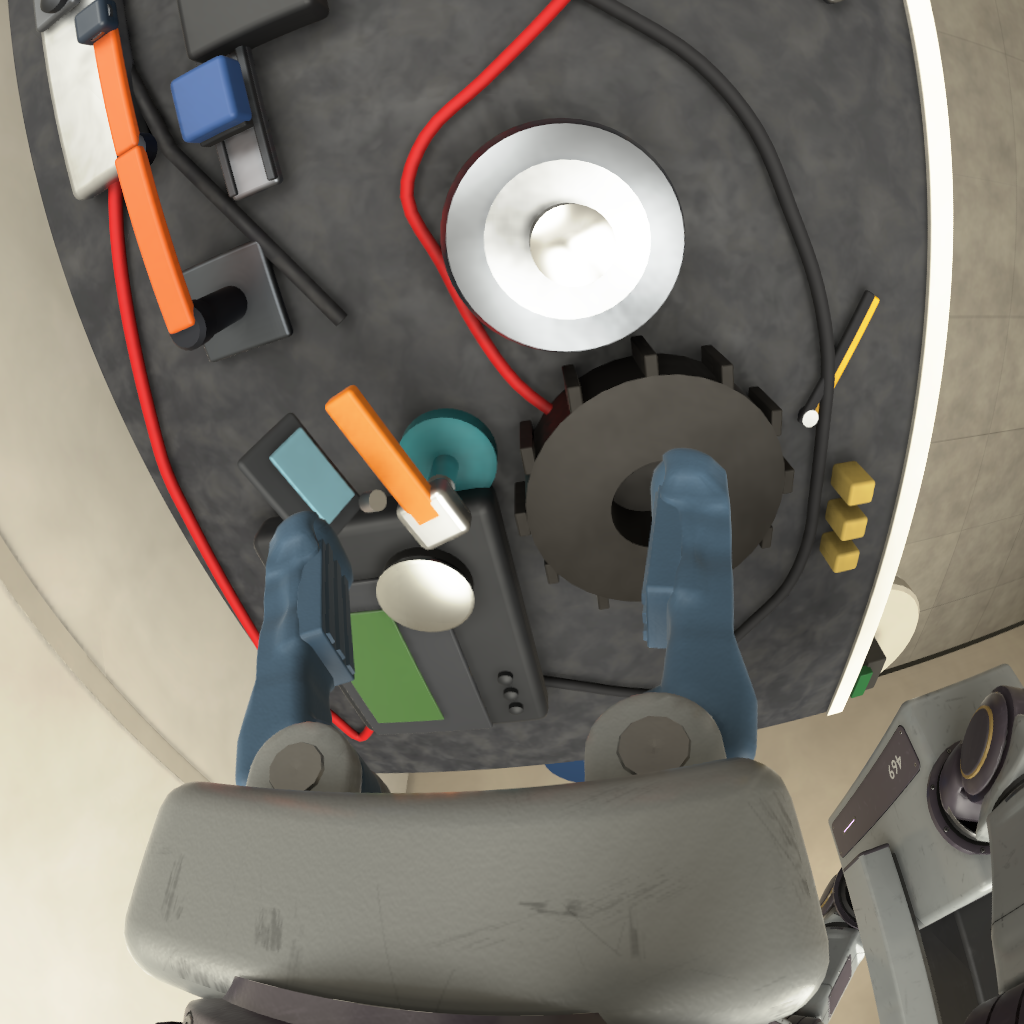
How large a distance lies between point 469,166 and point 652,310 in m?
0.174

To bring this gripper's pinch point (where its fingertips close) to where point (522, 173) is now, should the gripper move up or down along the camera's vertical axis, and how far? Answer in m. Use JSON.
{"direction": "up", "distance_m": 0.234}

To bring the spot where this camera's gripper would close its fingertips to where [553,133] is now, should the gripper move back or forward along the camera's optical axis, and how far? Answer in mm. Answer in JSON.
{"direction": "forward", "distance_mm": 181}

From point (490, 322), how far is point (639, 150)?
17.3cm

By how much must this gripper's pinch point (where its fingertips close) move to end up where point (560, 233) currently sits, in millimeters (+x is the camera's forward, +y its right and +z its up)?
(181, 35, 177)

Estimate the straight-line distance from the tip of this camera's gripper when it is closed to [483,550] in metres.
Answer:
0.415

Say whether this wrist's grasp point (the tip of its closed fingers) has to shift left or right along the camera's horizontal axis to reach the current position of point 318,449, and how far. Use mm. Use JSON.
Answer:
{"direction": "left", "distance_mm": 132}

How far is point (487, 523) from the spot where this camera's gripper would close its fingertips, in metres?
0.396

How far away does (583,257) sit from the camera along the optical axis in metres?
0.312

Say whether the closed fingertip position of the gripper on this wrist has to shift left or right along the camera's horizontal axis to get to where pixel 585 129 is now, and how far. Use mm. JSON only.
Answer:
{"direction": "right", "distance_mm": 56}

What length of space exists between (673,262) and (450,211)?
16.8 centimetres

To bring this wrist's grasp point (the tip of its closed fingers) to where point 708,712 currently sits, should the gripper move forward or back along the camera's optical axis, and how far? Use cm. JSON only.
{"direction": "back", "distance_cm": 5.8}

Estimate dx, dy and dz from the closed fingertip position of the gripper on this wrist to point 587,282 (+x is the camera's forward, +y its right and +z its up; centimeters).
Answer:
(20.3, 5.4, 15.2)

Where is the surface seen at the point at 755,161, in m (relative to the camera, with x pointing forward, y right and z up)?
(0.363, 0.214, 0.308)

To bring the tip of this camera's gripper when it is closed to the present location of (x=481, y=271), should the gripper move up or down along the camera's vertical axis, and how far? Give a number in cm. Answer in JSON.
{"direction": "up", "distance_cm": 17.7}

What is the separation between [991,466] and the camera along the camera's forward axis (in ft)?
4.802

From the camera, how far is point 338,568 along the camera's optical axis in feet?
0.387

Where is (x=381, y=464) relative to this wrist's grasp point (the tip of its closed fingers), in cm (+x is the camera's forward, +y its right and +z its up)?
(28.0, -9.6, 3.8)

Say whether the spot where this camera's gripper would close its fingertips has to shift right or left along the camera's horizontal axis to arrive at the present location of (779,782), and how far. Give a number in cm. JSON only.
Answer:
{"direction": "right", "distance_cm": 3.0}

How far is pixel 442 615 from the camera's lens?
0.555m
